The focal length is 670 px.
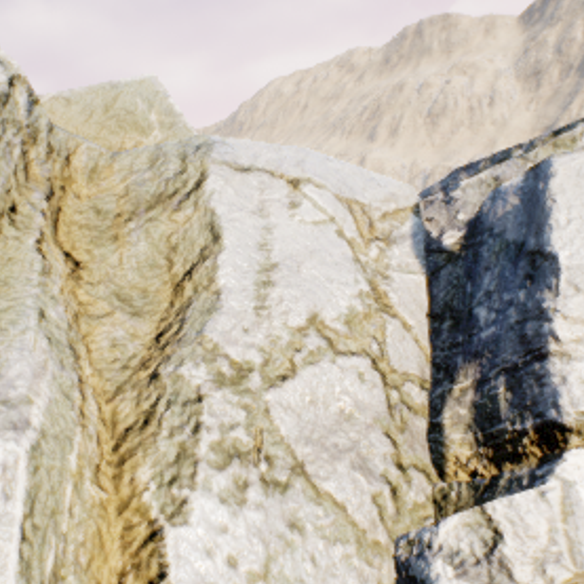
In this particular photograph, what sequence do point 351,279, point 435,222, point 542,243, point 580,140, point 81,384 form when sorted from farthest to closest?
point 435,222 → point 580,140 → point 351,279 → point 542,243 → point 81,384

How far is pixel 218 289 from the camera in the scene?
6423mm

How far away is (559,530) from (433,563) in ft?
3.08

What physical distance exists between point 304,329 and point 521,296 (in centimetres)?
208

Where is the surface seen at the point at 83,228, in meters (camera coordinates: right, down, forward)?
(-2.27, -0.69, 7.20)

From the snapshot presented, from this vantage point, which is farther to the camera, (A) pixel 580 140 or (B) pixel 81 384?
(A) pixel 580 140

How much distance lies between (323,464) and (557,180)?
365 centimetres

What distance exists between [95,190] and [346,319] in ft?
10.5

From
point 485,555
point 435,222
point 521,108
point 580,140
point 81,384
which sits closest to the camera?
point 485,555

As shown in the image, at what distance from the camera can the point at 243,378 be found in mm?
5893

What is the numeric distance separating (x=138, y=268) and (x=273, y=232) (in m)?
1.50

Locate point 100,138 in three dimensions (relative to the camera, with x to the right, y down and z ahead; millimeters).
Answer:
(-3736, -2995, 12868)

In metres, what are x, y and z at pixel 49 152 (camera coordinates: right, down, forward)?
(-2.64, -1.51, 7.18)

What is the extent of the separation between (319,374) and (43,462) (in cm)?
279

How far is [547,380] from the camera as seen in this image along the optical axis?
5.71 m

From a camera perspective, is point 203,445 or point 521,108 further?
point 521,108

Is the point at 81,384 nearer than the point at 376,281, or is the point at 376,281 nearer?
the point at 81,384

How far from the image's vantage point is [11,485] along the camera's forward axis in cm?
400

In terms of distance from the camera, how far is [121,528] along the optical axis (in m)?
4.86

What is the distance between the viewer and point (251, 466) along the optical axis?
5.36 meters

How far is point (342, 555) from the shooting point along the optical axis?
5.32m

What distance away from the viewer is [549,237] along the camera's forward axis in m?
6.39

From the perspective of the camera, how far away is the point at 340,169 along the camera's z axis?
8.90 meters
